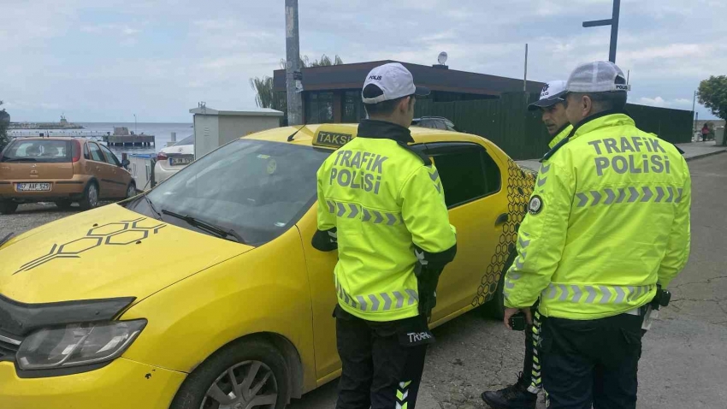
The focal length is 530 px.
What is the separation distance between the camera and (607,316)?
2.15 meters

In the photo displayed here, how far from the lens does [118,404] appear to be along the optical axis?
2.20 meters

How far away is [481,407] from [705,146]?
37.3m

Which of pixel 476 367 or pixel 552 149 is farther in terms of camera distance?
pixel 476 367

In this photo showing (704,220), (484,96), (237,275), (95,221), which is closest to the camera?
(237,275)

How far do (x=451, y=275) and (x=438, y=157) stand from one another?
0.85 metres

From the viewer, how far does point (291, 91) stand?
380 inches

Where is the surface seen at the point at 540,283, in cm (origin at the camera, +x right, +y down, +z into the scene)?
(73, 33, 220)

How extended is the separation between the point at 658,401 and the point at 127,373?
3.12 metres

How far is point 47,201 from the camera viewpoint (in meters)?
10.2

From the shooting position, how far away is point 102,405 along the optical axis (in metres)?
2.18

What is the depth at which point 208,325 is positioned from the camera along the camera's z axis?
2383mm

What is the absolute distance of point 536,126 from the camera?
2048cm

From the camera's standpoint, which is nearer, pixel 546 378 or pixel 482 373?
pixel 546 378

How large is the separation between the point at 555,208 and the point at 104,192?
1093cm

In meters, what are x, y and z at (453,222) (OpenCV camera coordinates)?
(0.62, 0.13, 3.68)

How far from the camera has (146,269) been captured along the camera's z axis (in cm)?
251

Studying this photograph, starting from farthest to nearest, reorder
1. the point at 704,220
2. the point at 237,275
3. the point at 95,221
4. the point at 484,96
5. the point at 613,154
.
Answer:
the point at 484,96 > the point at 704,220 > the point at 95,221 > the point at 237,275 > the point at 613,154

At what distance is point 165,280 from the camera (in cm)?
242

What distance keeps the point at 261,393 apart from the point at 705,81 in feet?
137

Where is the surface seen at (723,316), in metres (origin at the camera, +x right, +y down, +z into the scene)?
(3.26, 1.01, 4.83)

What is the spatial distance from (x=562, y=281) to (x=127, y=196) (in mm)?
12194
